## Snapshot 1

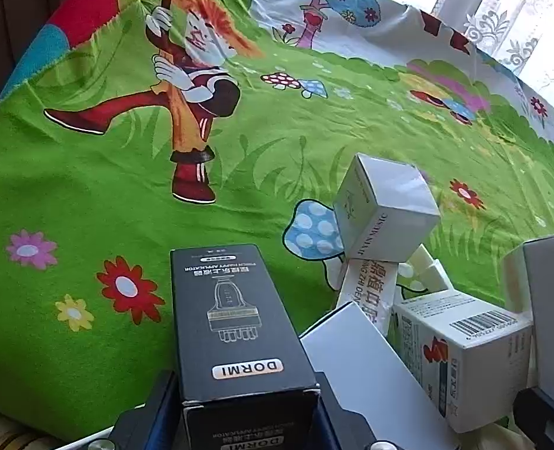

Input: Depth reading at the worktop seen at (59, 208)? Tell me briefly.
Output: It's roughly 0.150m from the lens.
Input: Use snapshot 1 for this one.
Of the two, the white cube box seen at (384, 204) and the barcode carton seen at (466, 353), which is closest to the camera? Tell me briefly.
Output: I'd say the barcode carton.
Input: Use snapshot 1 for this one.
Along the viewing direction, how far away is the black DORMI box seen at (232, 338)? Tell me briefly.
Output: Maybe 0.104m.
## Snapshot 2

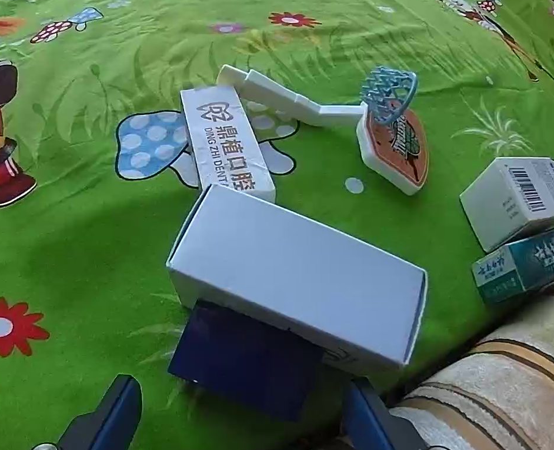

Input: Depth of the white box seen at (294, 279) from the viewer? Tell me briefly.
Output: 0.111m from the camera.
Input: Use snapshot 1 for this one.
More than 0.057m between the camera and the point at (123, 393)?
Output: Yes.
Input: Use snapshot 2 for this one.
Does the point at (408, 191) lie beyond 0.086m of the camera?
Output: Yes.
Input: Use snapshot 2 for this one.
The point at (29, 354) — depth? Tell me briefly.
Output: 0.113m, roughly.
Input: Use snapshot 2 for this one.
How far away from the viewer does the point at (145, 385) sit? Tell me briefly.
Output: Its depth is about 0.123m.
